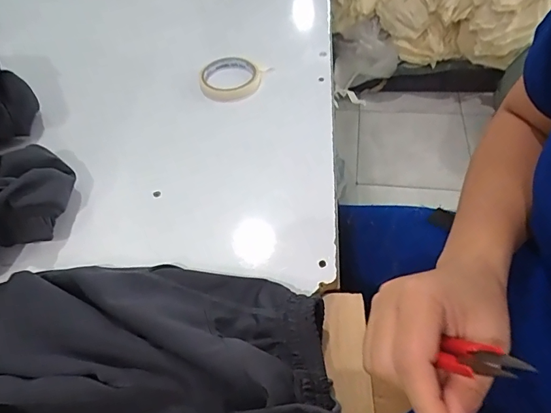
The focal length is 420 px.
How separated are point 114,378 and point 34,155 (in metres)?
0.30

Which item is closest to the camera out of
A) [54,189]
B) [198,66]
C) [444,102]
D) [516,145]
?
[516,145]

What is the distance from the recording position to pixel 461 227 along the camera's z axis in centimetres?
33.2

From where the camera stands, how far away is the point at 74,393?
35.4cm

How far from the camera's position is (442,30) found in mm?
1602

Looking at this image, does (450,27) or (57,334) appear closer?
(57,334)

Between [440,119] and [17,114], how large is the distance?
1519 millimetres

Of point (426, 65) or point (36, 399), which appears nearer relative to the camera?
point (36, 399)

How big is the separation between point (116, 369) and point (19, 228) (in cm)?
19.9

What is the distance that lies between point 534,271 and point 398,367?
0.18 m

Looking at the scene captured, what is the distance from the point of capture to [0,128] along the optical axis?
554mm

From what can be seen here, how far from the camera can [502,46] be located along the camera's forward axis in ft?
4.96

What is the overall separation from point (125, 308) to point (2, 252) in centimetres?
18.4

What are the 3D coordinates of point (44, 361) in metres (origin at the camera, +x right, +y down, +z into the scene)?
(-0.201, 0.135, 0.368)

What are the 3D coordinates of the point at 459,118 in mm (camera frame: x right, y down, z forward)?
(733, -351, 1687)

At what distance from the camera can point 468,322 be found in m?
0.24

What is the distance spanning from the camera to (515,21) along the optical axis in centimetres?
141.5

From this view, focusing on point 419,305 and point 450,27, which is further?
point 450,27

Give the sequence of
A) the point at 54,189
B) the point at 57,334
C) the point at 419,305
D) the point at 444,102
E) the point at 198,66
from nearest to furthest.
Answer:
the point at 419,305 → the point at 57,334 → the point at 54,189 → the point at 198,66 → the point at 444,102

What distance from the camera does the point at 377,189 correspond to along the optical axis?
1.49 meters

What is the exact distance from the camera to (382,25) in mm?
1655

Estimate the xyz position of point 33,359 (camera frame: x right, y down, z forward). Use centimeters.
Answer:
(-21.2, 13.4, 36.9)

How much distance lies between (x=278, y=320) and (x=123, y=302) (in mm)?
146
